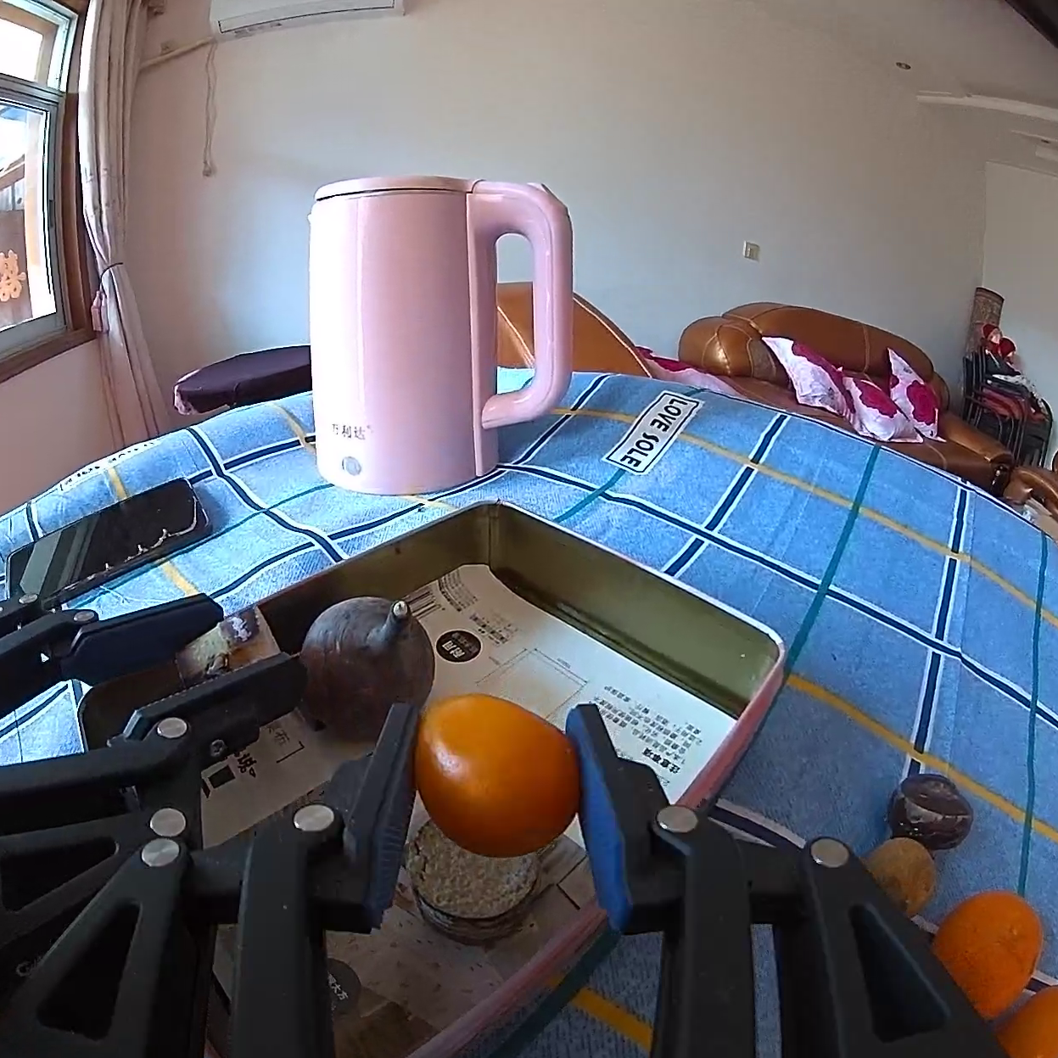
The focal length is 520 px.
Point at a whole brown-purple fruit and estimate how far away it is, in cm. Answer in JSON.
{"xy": [356, 670], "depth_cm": 16.0}
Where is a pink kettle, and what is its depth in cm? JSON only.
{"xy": [433, 331], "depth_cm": 29.8}
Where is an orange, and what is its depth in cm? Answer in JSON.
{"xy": [496, 776], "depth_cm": 9.7}
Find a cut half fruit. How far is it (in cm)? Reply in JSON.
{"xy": [475, 882], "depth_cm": 11.1}
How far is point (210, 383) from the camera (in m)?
1.469
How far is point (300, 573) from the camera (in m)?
0.257
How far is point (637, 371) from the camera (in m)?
1.009
